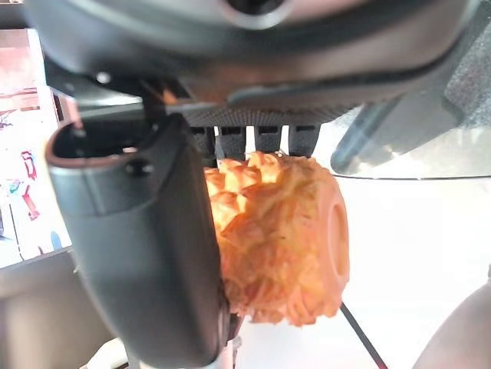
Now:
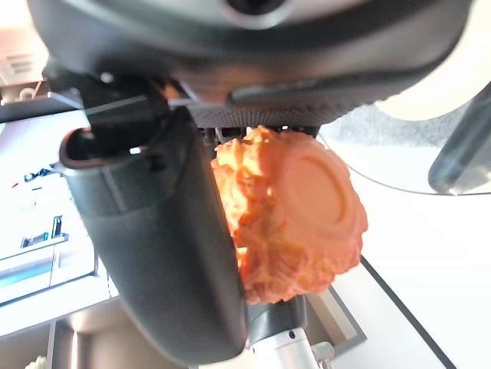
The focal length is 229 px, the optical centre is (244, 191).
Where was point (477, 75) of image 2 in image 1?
hidden
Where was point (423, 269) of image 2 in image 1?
hidden
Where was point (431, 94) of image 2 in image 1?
hidden
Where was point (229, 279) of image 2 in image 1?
on the gripper
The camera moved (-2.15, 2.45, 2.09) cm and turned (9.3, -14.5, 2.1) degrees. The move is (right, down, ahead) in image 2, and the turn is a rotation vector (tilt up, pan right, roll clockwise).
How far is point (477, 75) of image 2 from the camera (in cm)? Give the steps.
Match in image 1: hidden, so can't triangulate
Estimated depth ≈ 22.5 cm
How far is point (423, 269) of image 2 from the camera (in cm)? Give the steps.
Match in image 1: hidden, so can't triangulate
Estimated depth ≈ 72.1 cm
